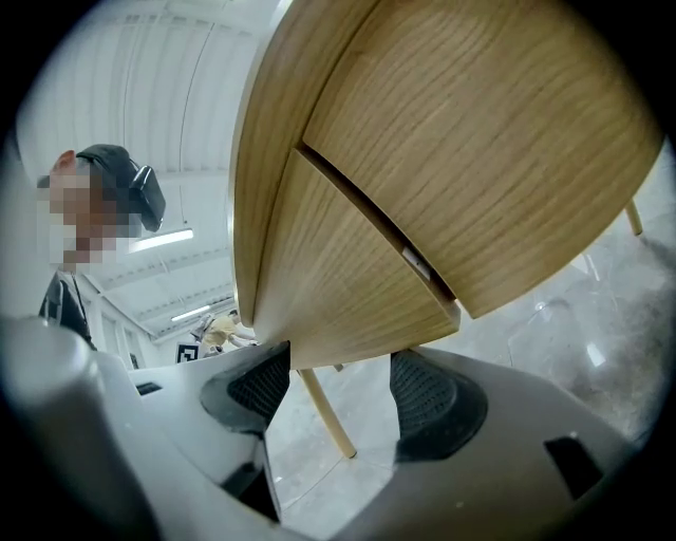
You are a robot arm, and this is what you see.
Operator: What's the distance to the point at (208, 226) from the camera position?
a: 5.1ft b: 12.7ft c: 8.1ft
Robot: c
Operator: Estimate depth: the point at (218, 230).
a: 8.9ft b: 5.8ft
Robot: a
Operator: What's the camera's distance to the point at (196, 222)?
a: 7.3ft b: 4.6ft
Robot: a
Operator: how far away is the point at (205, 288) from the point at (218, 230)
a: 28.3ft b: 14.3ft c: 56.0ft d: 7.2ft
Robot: d
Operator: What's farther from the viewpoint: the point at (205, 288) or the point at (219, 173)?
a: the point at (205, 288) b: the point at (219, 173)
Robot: a
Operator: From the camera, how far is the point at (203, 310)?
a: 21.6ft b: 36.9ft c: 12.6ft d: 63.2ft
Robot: c
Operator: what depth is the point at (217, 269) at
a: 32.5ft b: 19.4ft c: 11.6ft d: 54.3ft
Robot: c
